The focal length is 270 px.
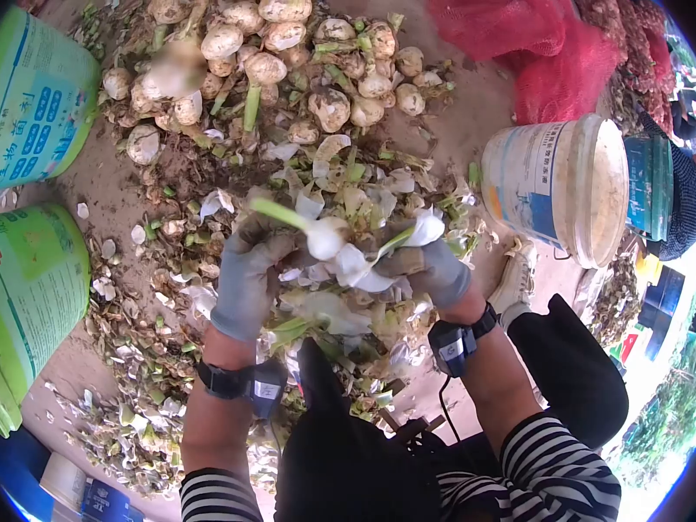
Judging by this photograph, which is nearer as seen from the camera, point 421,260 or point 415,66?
point 421,260

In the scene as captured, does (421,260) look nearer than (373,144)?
Yes

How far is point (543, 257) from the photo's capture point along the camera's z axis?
61.4 centimetres

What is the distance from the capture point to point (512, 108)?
0.449 m

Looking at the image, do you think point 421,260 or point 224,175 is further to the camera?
point 224,175

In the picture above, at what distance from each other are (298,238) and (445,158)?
0.340 m

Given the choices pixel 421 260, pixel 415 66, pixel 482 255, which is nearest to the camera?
pixel 421 260

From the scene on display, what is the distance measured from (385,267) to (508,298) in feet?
1.423

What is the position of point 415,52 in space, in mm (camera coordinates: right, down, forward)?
(111, -327, 317)

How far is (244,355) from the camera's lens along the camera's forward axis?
0.251 metres

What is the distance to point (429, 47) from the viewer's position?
37.3cm

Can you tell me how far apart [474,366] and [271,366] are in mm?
238

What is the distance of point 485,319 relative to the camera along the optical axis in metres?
0.276

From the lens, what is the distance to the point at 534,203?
35.2cm

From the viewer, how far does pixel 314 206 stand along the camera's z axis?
0.338m

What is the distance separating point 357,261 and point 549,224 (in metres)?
0.338

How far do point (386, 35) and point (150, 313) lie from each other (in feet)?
1.951

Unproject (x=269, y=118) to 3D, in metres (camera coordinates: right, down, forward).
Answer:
(-0.114, -0.210, 0.341)

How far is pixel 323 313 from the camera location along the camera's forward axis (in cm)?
34.8

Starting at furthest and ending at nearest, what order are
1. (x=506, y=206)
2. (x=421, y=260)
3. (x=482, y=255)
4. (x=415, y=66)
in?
(x=482, y=255) → (x=506, y=206) → (x=415, y=66) → (x=421, y=260)

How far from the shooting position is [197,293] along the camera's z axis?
381mm

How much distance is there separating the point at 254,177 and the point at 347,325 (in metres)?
0.248

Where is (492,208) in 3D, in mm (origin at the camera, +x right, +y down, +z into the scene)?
(299, -105, 486)
